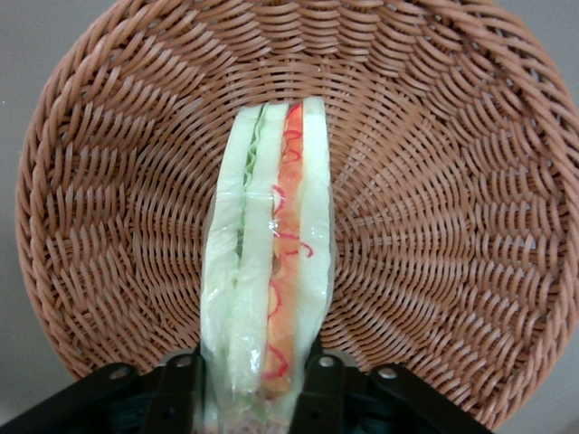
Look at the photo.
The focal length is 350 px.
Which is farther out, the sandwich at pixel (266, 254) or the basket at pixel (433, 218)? the basket
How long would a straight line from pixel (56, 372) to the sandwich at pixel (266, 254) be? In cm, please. 23.6 centimeters
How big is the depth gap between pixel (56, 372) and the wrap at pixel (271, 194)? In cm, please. 11.6 centimeters
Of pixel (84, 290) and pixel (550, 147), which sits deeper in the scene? pixel (84, 290)
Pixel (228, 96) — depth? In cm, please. 19.9 centimeters
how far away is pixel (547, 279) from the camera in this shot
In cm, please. 17.8 centimeters
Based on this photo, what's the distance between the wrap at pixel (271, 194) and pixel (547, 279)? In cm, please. 14.8 centimeters
